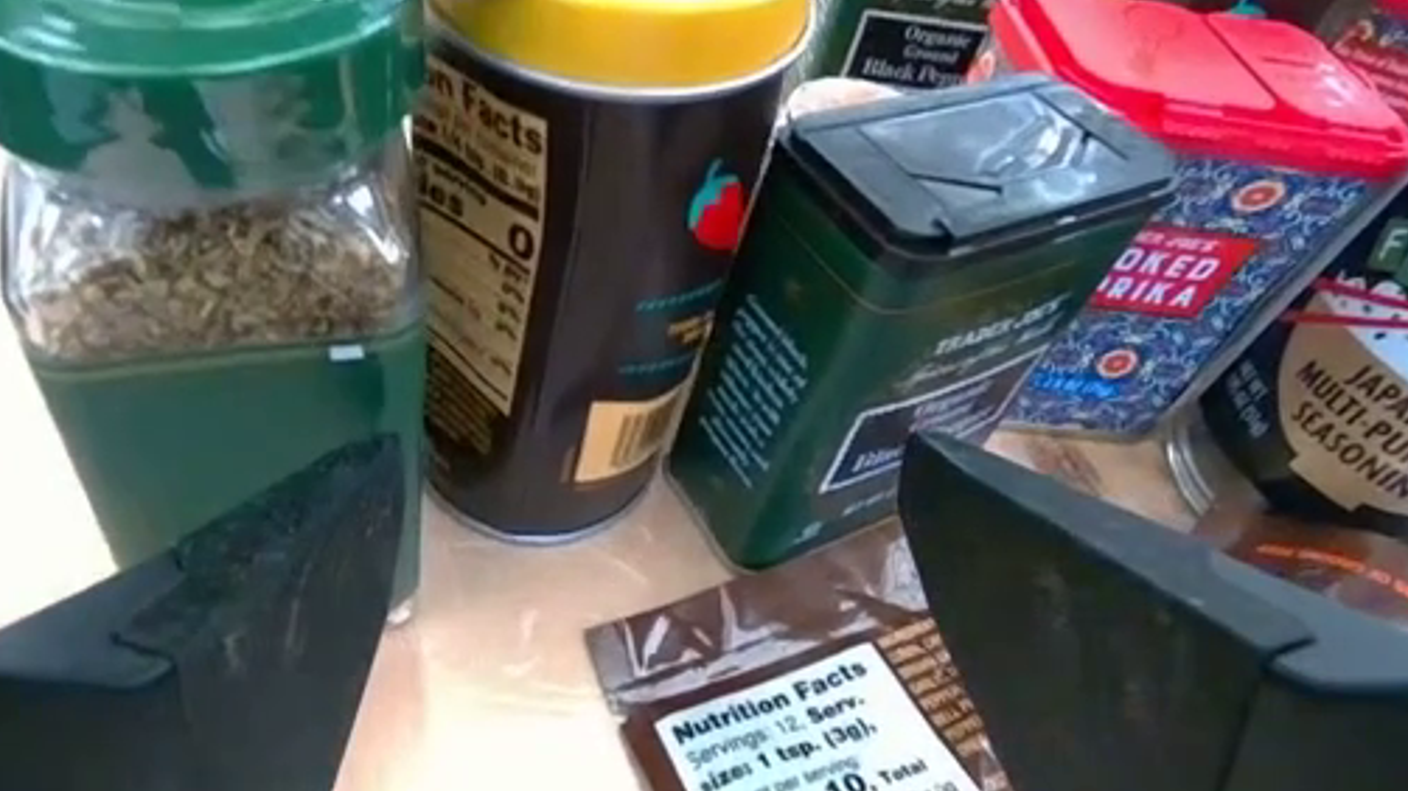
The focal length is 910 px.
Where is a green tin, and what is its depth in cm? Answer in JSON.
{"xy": [918, 276], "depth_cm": 11.6}
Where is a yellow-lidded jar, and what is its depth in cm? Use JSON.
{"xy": [610, 105], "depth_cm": 9.8}
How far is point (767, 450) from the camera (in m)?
0.146
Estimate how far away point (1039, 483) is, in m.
0.086
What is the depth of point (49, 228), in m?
0.087
